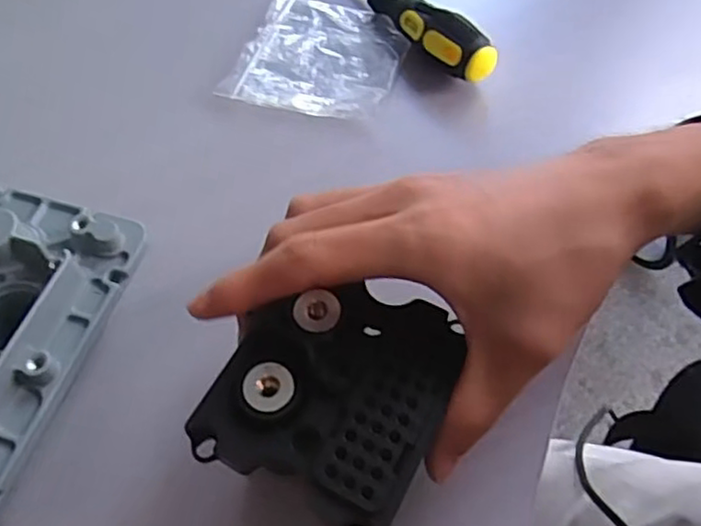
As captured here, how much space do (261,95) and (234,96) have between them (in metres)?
0.017

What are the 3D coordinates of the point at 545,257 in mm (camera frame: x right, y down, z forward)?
(66, -2, 224)

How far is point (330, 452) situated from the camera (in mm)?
225

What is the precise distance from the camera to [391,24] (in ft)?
1.415

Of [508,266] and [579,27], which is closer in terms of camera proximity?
[508,266]

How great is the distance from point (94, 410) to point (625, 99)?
97.0 cm

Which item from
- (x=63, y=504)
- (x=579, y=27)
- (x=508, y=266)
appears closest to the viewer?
(x=508, y=266)

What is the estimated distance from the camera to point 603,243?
23.1 cm

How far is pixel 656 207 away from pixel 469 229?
2.98 inches

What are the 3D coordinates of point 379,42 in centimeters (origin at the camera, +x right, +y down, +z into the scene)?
(1.9, -14.4, 41.7)

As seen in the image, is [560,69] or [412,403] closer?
[412,403]

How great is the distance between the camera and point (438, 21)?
388 millimetres

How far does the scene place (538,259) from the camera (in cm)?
22.3

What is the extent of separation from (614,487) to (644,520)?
23 mm

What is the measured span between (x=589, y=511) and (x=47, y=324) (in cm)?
32.3

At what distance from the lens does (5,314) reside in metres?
0.300

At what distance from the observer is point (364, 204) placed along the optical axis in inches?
9.38

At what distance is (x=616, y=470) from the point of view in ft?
1.396

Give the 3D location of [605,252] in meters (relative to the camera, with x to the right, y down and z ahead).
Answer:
(0.089, -0.004, 0.231)

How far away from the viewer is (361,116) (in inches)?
15.03

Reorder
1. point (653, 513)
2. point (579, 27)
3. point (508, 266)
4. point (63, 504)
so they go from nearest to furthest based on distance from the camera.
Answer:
point (508, 266)
point (63, 504)
point (653, 513)
point (579, 27)

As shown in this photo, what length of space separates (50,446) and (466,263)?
201 mm

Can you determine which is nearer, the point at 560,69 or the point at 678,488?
the point at 678,488
